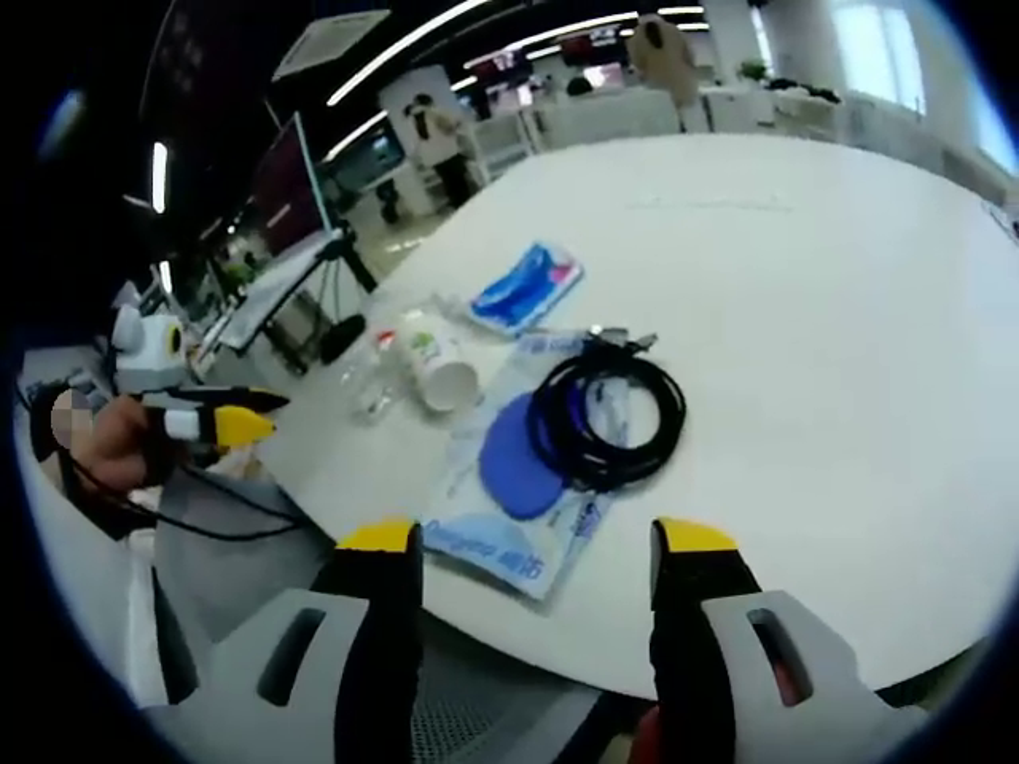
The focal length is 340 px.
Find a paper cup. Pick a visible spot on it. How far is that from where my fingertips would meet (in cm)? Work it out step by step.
Where the fingertips would meet: at (554, 511), depth ~ 12.8 cm
Paper cup: at (425, 343), depth ~ 29.2 cm
Forward = object depth - fingertip depth = 29.2 - 12.8 = 16.4 cm
Right of the fingertips ~ -10.1 cm
Down from the fingertips ~ -8.3 cm
Straight-line distance = sqrt(forward**2 + right**2 + down**2) = sqrt(16.4**2 + (-10.1)**2 + (-8.3)**2) = 21.0 cm
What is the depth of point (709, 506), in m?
0.173
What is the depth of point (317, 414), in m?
0.394
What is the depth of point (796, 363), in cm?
20.5
